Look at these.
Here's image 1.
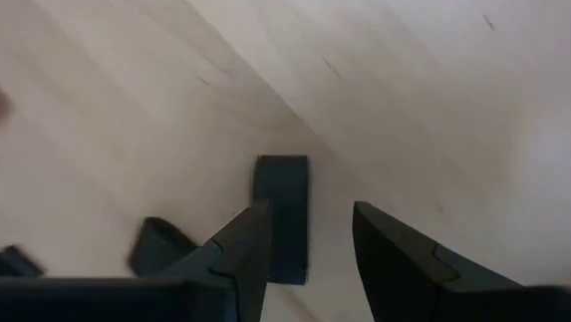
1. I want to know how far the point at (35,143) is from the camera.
around 15.6 centimetres
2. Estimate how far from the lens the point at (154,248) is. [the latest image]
around 14.4 centimetres
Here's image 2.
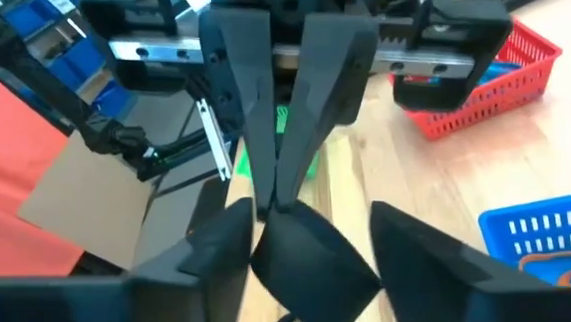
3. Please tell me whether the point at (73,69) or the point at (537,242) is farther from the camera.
the point at (73,69)
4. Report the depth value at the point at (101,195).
around 220.9 centimetres
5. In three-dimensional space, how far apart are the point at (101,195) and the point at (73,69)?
around 182.6 centimetres
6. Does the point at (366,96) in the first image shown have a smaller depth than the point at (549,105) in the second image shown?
yes
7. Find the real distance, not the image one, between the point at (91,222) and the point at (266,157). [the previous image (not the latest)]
around 10.3 centimetres
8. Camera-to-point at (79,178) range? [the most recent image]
around 211.8 centimetres
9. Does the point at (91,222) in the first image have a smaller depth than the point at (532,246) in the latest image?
yes
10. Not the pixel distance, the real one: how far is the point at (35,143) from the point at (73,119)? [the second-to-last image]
around 2.9 centimetres
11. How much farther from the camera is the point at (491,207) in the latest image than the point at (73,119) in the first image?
15.9 centimetres
